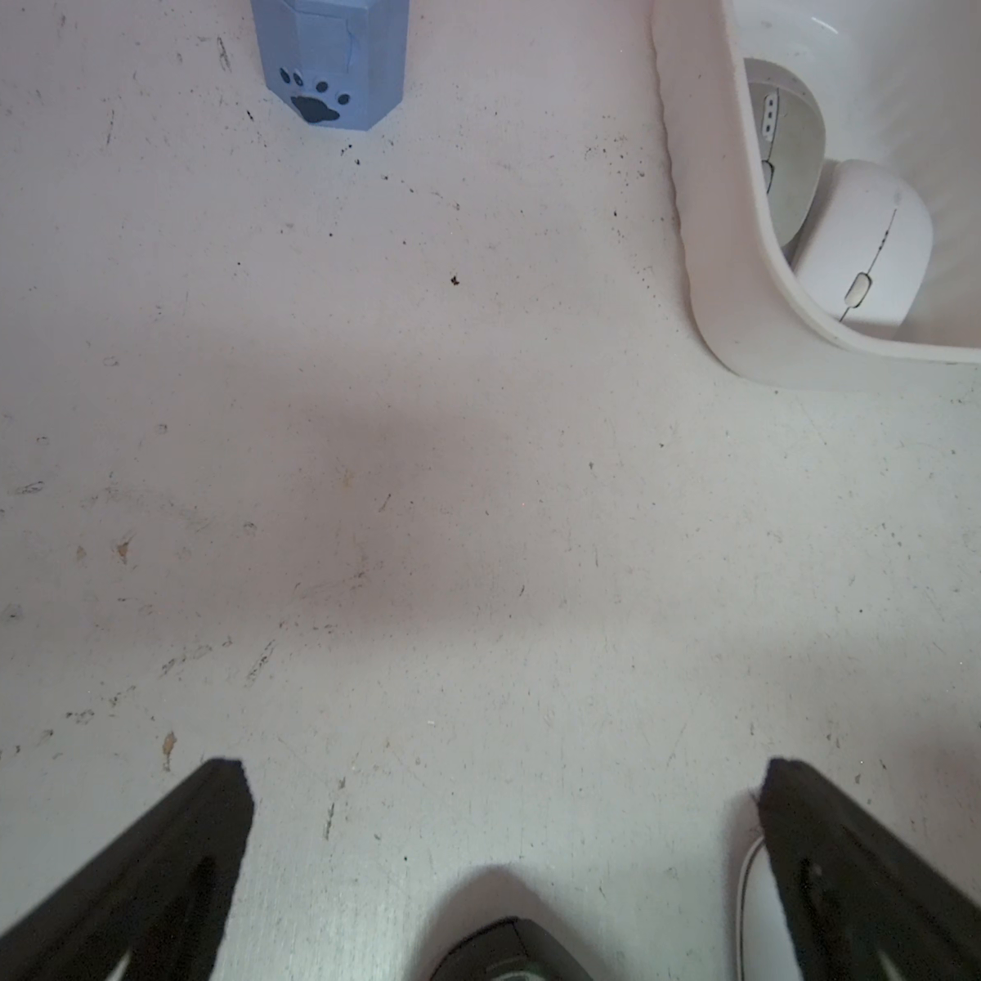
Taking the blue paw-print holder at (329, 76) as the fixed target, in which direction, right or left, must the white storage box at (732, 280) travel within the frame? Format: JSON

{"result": "left"}

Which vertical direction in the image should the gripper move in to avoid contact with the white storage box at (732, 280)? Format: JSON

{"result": "down"}

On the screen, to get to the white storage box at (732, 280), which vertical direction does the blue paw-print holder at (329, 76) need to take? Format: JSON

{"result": "down"}

